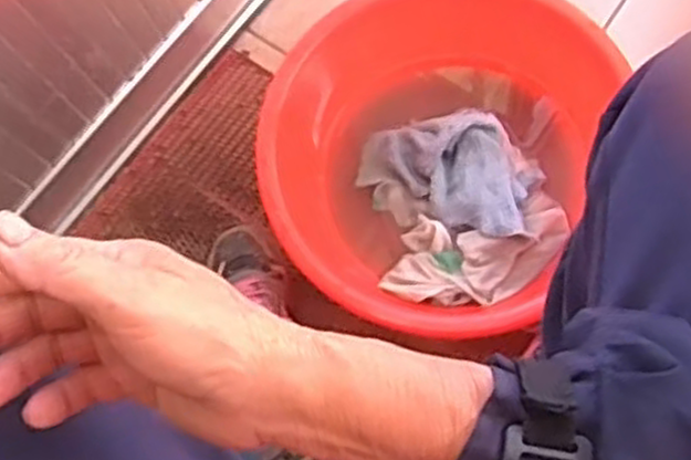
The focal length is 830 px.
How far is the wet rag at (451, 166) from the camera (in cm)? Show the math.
Endpoints: (357, 175), (544, 177)
True size ≈ 19.0 cm
Apparent size = √((544 - 357)² + (177 - 175)²) = 187 px
Distance = focal length · true size / apparent size = 830 · 19.0 / 187 = 84.3 cm
